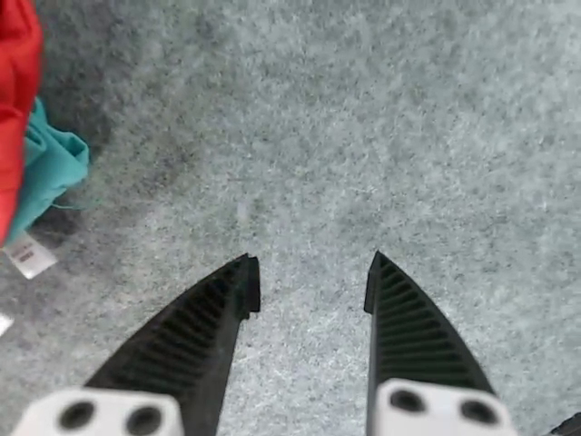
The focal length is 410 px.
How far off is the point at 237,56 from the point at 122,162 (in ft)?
0.182

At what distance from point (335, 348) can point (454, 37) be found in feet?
0.425

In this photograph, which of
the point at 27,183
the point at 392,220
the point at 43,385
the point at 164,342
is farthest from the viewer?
the point at 43,385

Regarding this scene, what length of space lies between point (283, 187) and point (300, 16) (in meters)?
0.058

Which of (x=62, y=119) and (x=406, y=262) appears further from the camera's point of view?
(x=406, y=262)

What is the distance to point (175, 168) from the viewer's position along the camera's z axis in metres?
0.150

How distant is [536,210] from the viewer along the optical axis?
15.8cm

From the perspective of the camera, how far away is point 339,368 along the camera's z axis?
7.27 inches

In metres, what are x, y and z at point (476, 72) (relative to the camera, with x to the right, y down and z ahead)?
(0.064, -0.048, 0.140)

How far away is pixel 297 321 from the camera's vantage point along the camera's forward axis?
0.175m

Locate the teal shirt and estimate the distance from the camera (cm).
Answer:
(45, 173), 12.4 cm

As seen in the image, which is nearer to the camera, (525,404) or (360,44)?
(360,44)

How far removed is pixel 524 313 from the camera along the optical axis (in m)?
0.174

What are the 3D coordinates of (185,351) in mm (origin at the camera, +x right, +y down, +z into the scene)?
(-22, 31, 93)

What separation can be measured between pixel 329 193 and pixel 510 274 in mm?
82

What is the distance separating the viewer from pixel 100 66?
5.39 inches

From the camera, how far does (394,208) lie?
0.157 metres

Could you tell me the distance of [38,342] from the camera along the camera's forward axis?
0.175 m
